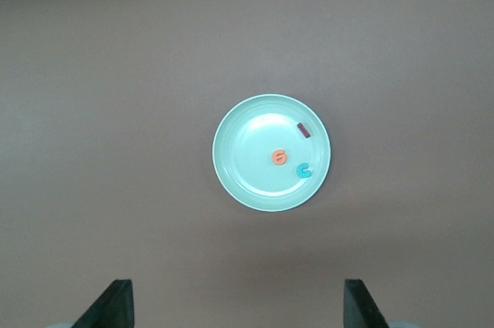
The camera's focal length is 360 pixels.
the green plate, width
Answer:
19.5 cm.
